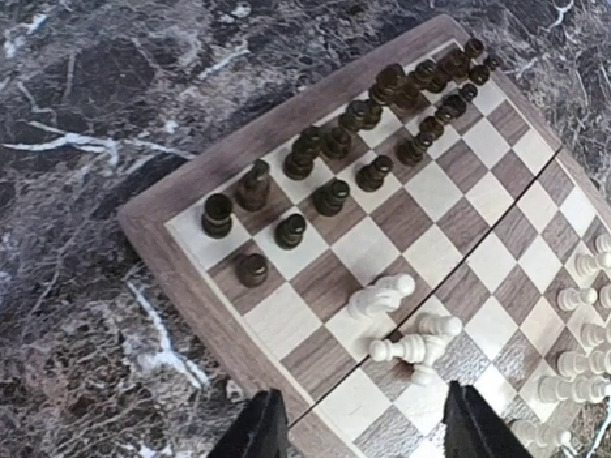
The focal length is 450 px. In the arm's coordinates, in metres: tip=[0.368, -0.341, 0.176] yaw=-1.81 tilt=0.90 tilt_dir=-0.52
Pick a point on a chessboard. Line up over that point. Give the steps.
Chessboard: at (490, 221)
Where the gripper would land: (277, 385)
Gap right in the picture ≈ 0.133 m
Gap up in the picture ≈ 0.099 m
Picture right, in the arm's axes = (cos(yaw), sin(yaw)) = (cos(-1.81), sin(-1.81)) = (-0.237, -0.972)
Picture up, in the arm's axes = (-sin(yaw), cos(yaw)) = (0.972, -0.237)
Move = gap right × picture right + gap up × picture up = 0.133 × (-0.237, -0.972) + 0.099 × (0.972, -0.237) = (0.065, -0.153) m
Target = tip + move = (0.368, -0.341) + (0.065, -0.153) = (0.433, -0.494) m
Length of the move = √(0.065² + (-0.153)²) = 0.166 m
Already lined up (within 0.02 m)? 0.166 ≥ 0.02, so no
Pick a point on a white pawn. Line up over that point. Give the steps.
White pawn: at (571, 299)
Where the gripper would land: (277, 385)
Gap right in the picture ≈ 0.190 m
Gap up in the picture ≈ 0.045 m
Picture right, in the arm's axes = (cos(yaw), sin(yaw)) = (cos(-1.81), sin(-1.81)) = (-0.237, -0.972)
Picture up, in the arm's axes = (-sin(yaw), cos(yaw)) = (0.972, -0.237)
Move = gap right × picture right + gap up × picture up = 0.190 × (-0.237, -0.972) + 0.045 × (0.972, -0.237) = (-0.001, -0.195) m
Target = tip + move = (0.368, -0.341) + (-0.001, -0.195) = (0.367, -0.536) m
Length of the move = √((-0.001)² + (-0.195)²) = 0.195 m
Already lined up (within 0.02 m)? 0.195 ≥ 0.02, so no
